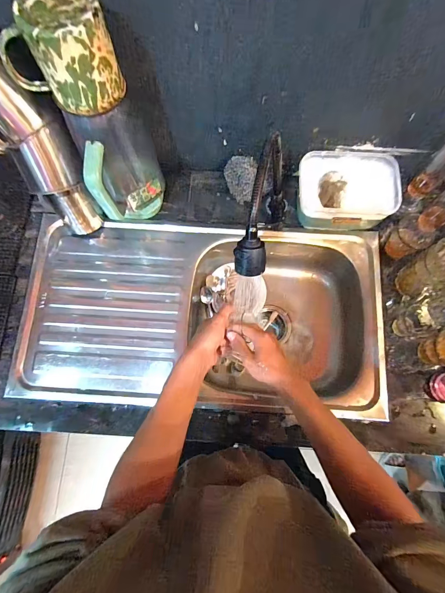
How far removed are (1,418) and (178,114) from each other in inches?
26.95

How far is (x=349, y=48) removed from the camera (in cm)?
49.0

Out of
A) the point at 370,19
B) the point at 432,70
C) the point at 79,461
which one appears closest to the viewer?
the point at 370,19

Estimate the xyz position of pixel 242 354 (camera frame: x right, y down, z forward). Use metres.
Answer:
(0.035, 0.103, 0.505)

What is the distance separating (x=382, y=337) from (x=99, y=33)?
655mm

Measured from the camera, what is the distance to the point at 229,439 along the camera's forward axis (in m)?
0.55

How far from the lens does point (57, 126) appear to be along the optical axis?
51.8 centimetres

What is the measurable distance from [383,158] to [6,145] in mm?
682

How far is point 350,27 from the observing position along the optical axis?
1.522 feet

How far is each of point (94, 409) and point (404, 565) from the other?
0.53 m

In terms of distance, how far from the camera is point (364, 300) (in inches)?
24.76

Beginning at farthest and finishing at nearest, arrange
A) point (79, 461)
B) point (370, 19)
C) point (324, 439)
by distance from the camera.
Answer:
point (79, 461) > point (370, 19) > point (324, 439)

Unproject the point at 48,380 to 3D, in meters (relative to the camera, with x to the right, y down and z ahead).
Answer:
(-0.349, 0.174, 0.591)

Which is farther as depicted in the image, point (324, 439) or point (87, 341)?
point (87, 341)

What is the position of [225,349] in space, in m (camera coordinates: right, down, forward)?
(0.005, 0.101, 0.534)

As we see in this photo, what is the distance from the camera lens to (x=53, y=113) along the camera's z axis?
499mm

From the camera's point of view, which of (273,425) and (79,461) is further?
(79,461)

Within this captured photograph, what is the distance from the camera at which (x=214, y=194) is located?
0.71 meters

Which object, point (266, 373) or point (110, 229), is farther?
point (110, 229)

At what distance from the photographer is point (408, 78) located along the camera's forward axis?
51.8cm

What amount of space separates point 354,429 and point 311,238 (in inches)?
16.33

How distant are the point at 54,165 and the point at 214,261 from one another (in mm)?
369

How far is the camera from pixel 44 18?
1.239 ft
